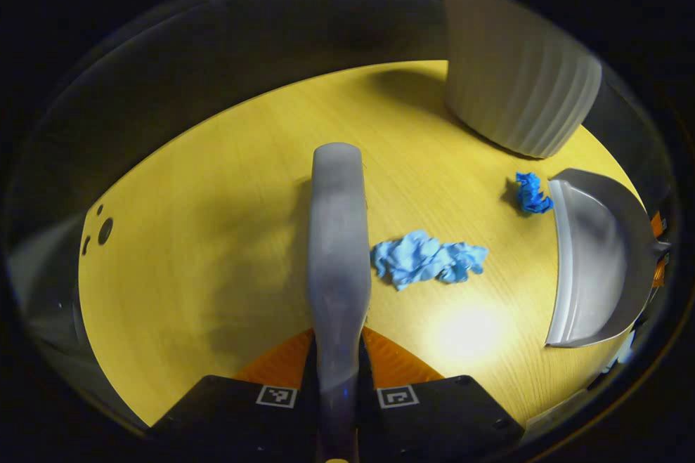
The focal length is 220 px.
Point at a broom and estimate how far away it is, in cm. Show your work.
Location: (339, 254)
Endpoints: (311, 312), (367, 310)
Span in pixels = sqrt((367 - 311)^2 + (312 - 310)^2) = 56 px
Real span: about 3.1 cm
Distance from the camera = focal length * real span / span in pixels = 220 * 3.1 / 56 = 12.2 cm
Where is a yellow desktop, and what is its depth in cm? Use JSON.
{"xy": [205, 254], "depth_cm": 18.6}
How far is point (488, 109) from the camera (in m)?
0.169
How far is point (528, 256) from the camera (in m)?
0.152
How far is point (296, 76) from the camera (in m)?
0.270
